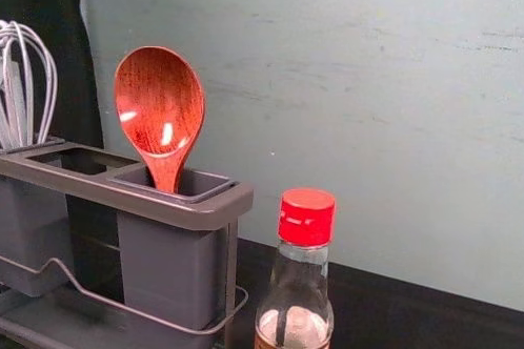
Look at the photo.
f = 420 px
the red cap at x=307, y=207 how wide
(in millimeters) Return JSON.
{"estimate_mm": 27}
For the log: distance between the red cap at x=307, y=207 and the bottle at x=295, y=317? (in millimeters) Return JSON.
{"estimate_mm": 64}
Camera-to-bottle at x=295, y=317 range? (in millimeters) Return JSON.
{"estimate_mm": 231}
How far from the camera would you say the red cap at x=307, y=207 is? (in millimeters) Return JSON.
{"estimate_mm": 210}
